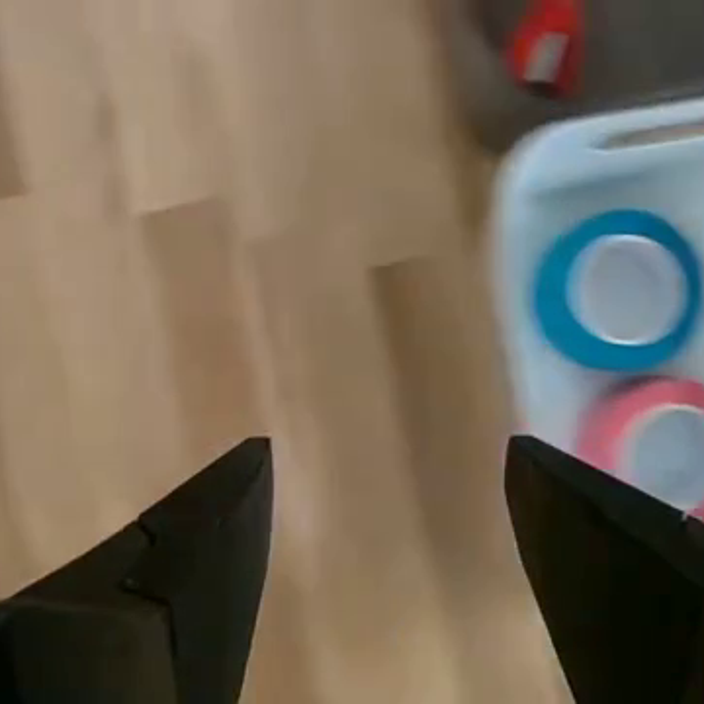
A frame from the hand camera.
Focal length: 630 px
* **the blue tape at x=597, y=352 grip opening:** 62 mm.
